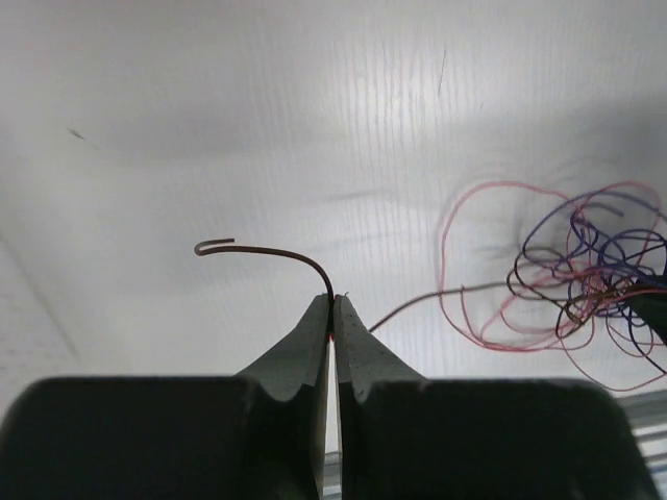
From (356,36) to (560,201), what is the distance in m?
0.168

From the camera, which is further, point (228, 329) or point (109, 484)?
point (228, 329)

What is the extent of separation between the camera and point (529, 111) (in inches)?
9.20

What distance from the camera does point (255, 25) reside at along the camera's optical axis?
20.9cm

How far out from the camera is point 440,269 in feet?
0.903

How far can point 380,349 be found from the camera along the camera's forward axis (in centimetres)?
9.0

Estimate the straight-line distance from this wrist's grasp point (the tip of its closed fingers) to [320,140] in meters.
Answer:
0.123

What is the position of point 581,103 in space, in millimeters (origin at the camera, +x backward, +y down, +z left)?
(-233, -94, -158)

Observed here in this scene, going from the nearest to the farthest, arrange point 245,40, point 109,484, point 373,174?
1. point 109,484
2. point 245,40
3. point 373,174

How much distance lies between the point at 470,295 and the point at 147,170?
0.228m

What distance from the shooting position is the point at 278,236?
0.259 meters

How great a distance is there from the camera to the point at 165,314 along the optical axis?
0.908ft

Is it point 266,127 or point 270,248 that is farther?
point 270,248

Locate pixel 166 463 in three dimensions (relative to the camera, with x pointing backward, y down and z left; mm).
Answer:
(-27, 14, 10)

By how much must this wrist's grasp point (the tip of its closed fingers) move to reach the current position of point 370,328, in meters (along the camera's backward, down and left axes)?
(-0.143, 0.033, -0.038)

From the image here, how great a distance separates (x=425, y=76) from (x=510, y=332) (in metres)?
0.196

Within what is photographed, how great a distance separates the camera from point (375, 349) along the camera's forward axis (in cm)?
9.0

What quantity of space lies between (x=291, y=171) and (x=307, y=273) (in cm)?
6.9

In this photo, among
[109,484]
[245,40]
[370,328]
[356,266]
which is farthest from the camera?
[370,328]

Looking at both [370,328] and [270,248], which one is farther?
[370,328]

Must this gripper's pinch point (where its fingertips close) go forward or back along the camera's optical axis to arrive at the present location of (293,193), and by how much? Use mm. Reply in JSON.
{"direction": "forward", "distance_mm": 98}

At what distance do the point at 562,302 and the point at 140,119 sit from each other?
1.016 ft

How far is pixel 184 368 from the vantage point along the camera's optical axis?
0.972 ft

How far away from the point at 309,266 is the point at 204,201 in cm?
7.8

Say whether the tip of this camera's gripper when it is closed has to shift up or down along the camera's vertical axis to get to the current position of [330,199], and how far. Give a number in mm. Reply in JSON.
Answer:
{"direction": "up", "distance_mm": 55}

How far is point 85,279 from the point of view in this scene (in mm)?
263

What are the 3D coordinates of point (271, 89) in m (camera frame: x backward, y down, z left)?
(-0.222, -0.095, 0.027)
